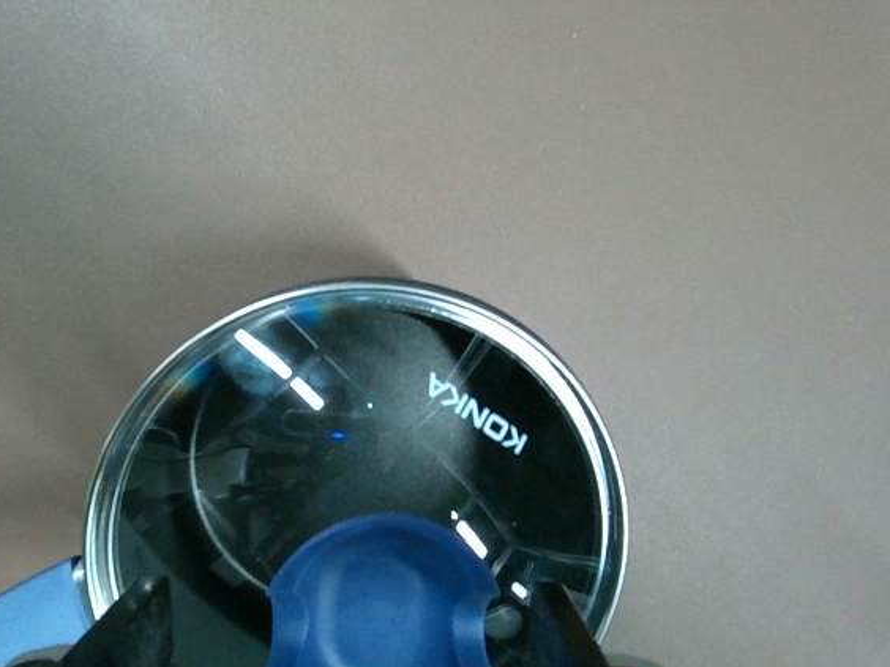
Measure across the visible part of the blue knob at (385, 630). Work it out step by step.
True size ~ 5.3 cm
Edge pixels: (272, 628), (485, 632)
Apparent size = sqrt((485 - 272)**2 + (632 - 628)**2) = 213 px
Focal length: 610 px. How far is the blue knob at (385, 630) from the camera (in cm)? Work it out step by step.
Depth = focal length * true size / apparent size = 610 * 5.3 / 213 = 15.2 cm
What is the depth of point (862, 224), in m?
0.28
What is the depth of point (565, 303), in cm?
27.5
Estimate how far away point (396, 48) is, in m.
0.25
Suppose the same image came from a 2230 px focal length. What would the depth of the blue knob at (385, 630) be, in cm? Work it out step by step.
Depth = focal length * true size / apparent size = 2230 * 5.3 / 213 = 55.5 cm
